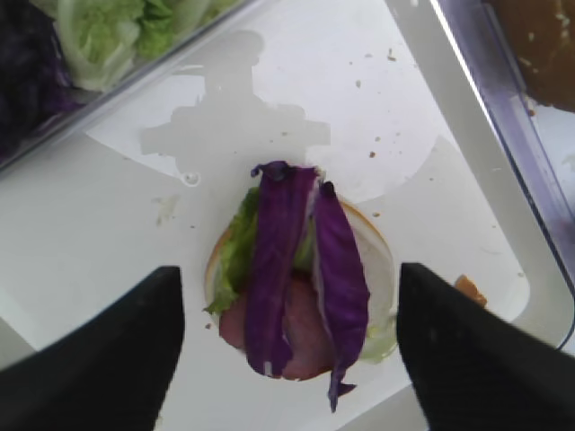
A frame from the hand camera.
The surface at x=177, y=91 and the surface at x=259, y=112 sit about four centimetres from each other.
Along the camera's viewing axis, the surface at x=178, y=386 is twenty-four centimetres out.
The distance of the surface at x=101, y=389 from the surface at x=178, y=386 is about eighteen centimetres.
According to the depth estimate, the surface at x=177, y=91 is nineteen centimetres from the camera.
